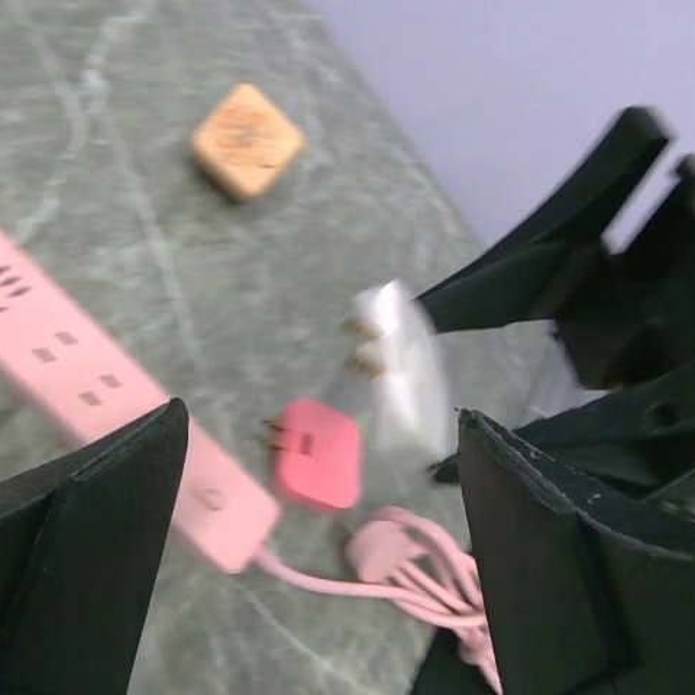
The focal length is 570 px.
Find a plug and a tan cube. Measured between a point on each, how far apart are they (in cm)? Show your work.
Plug: at (317, 442), depth ≈ 35.6 cm
Tan cube: at (246, 144), depth ≈ 37.0 cm
Gap across the image ≈ 19.8 cm
Depth gap = 37.0 − 35.6 = 1.4 cm
Total distance = √(gap across the image² + depth gap²) = √(19.8² + 1.4²) = 19.8 cm
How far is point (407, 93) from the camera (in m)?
0.673
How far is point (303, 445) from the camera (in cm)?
34.8
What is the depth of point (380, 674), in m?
0.332
